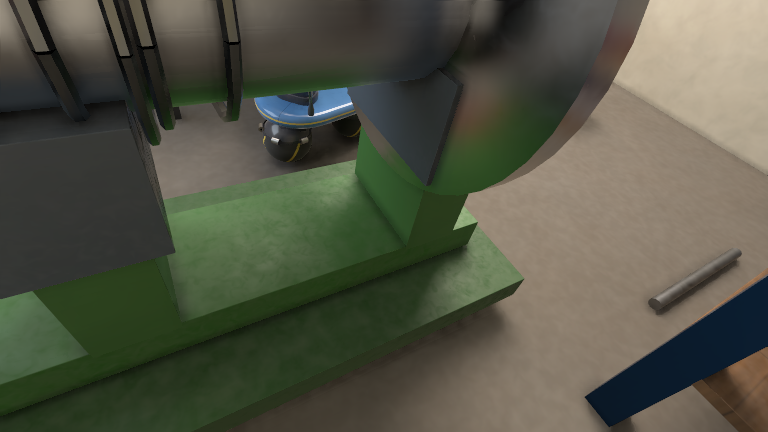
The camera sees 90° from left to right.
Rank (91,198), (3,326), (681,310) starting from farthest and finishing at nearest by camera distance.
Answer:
(681,310) > (3,326) > (91,198)

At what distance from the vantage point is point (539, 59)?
581mm

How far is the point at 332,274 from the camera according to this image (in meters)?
1.06

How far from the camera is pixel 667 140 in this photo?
258.3cm

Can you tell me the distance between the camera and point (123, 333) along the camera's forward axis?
0.81 metres

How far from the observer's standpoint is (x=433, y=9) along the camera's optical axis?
2.091 ft

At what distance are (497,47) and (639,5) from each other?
20.5 cm

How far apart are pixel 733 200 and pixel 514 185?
1.36 meters

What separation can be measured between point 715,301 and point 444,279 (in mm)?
1276

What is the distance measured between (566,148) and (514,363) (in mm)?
1509

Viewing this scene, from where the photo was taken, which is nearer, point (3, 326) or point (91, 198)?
point (91, 198)

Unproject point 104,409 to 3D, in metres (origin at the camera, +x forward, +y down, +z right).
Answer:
(0.847, 0.428, -0.618)

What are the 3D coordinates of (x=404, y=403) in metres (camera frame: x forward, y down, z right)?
(1.132, 0.555, 0.061)

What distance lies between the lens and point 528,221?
1.78 m

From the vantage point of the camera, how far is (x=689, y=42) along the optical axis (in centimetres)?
264.5

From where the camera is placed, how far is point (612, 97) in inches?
115.42

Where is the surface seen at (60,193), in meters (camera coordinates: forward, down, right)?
(0.506, -0.030, -0.427)

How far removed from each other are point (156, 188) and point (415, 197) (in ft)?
2.01

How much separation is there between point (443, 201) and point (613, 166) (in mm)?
1671

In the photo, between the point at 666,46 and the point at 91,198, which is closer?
the point at 91,198

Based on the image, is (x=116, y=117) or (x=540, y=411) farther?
(x=540, y=411)

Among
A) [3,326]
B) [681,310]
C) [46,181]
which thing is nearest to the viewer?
[46,181]

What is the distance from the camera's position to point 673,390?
97.5cm
